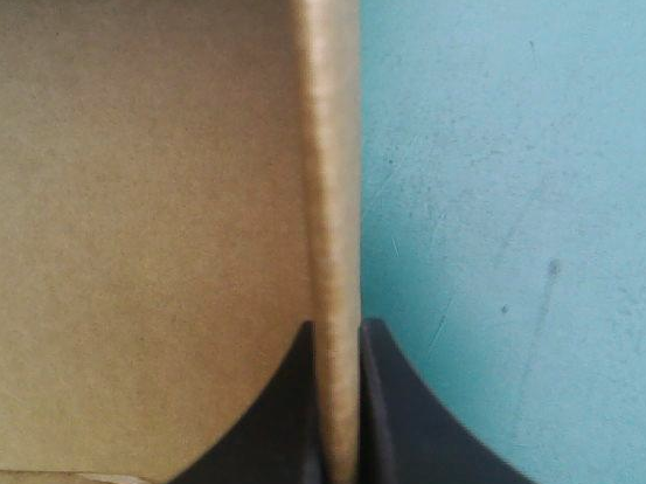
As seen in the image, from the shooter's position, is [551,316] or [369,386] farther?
[551,316]

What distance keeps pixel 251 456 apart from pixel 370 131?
0.323m

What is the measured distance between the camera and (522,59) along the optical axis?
0.368m

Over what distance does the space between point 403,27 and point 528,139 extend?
11.4cm

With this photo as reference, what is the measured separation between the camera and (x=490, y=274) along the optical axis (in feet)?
1.157

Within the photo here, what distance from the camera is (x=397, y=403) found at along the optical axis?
0.286 feet

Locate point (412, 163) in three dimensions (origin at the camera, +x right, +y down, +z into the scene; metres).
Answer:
(0.058, -0.051, 0.371)

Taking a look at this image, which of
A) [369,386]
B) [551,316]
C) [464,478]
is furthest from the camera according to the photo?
[551,316]

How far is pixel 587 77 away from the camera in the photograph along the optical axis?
35.8 centimetres

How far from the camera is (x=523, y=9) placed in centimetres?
37.2

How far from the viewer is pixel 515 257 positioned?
0.351 m

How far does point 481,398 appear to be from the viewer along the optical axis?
34.4 centimetres

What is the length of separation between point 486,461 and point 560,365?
0.961ft

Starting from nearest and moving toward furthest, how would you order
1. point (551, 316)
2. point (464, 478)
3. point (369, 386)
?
point (464, 478), point (369, 386), point (551, 316)

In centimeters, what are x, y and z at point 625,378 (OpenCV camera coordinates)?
(17.1, 7.7, 33.1)

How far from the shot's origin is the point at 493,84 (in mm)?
369

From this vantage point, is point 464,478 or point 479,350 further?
point 479,350

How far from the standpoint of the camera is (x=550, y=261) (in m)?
0.347

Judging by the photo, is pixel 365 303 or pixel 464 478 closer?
pixel 464 478

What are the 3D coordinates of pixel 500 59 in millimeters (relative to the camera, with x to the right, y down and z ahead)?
(116, -119, 370)

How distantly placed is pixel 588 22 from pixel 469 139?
10.7 cm

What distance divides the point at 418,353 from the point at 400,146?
132mm

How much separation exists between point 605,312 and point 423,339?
106mm
